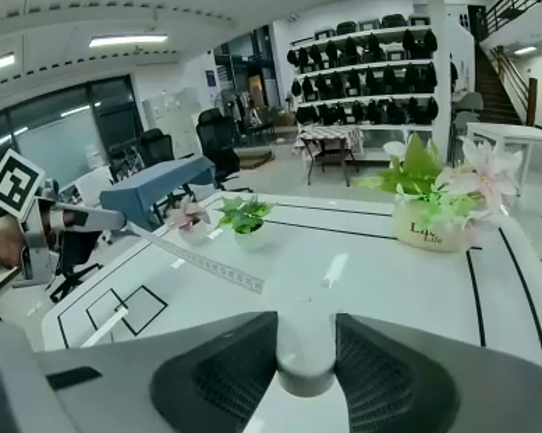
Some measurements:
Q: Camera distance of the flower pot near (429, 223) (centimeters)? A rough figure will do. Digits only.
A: 20
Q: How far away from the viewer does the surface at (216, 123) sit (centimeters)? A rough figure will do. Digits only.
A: 245
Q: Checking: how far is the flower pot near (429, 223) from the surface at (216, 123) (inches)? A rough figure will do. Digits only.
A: 105
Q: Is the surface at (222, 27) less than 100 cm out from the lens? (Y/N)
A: N
